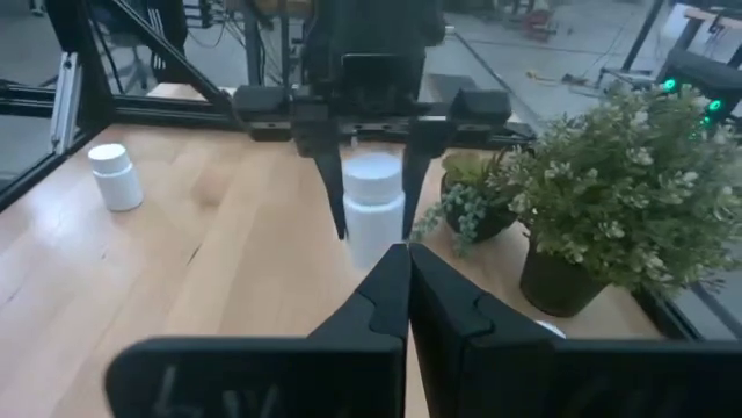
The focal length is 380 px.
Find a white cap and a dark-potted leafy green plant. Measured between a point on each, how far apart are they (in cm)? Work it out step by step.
White cap: pixel (372, 170), depth ≈ 23.0 cm
Dark-potted leafy green plant: pixel (627, 179), depth ≈ 25.7 cm
Difference across the image ≈ 17.6 cm
Depth difference = 25.7 - 23.0 = 2.7 cm
Distance = √(difference across the image² + depth difference²) = √(17.6² + 2.7²) = 17.8 cm
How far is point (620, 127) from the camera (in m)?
0.263
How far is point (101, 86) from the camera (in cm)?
57.5
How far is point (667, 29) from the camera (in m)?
3.453
